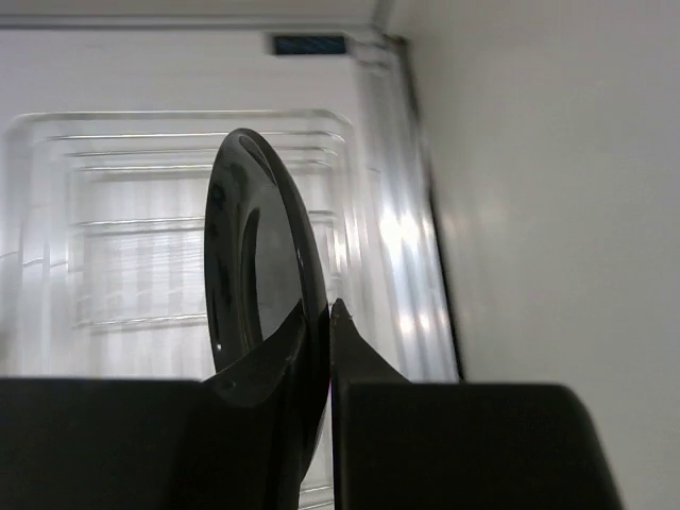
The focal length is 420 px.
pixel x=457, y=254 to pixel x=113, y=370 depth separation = 10.4cm
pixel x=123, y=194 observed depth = 47.9cm
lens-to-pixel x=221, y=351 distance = 24.0cm
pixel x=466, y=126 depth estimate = 49.0cm
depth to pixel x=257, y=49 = 54.0cm
